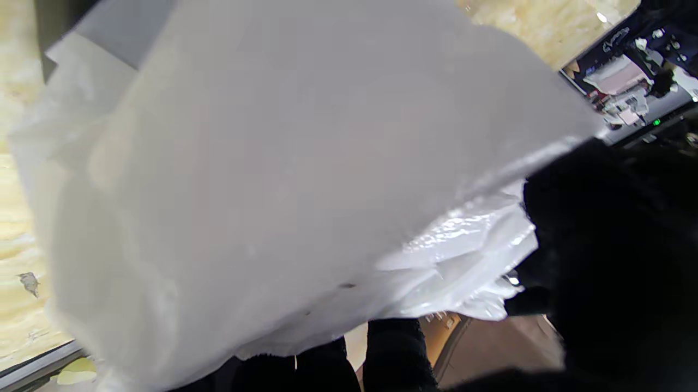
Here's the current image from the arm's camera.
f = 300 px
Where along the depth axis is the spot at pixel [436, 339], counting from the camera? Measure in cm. 83.8
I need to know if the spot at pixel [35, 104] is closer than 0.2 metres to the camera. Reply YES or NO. YES.
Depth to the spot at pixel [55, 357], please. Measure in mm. 433
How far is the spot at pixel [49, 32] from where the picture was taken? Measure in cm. 10.1
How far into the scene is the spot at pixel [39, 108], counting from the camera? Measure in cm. 12.2
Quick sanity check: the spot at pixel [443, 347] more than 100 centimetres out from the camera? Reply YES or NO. NO.
